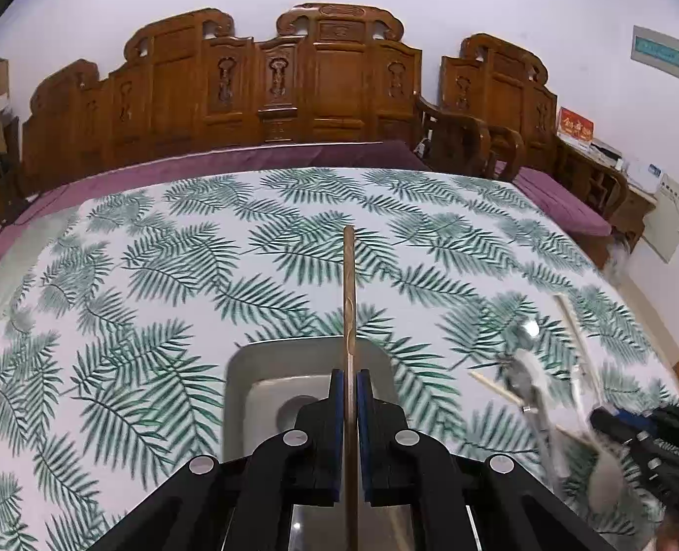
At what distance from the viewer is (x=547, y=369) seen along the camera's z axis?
270 millimetres

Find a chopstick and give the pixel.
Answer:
(349, 284)

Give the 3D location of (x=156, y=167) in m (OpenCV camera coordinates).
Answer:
(-0.715, -0.439, 0.983)

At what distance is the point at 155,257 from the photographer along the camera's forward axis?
38.3 centimetres

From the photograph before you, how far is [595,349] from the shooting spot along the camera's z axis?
289 mm

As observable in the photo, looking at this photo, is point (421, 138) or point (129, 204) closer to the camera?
point (129, 204)

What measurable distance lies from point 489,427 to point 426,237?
11.67 inches

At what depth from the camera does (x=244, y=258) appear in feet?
1.26

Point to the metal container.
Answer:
(253,363)

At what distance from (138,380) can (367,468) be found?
273 mm

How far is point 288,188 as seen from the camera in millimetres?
550

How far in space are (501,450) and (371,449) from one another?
0.21 metres

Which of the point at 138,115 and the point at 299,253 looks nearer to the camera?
the point at 299,253

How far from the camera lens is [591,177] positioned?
3.272 ft

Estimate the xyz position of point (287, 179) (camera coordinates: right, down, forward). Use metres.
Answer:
(-0.105, -0.193, 0.582)

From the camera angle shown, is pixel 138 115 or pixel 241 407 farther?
pixel 138 115

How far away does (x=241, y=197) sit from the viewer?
520 mm

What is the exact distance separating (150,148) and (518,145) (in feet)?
4.59

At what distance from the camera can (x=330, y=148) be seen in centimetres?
109.1
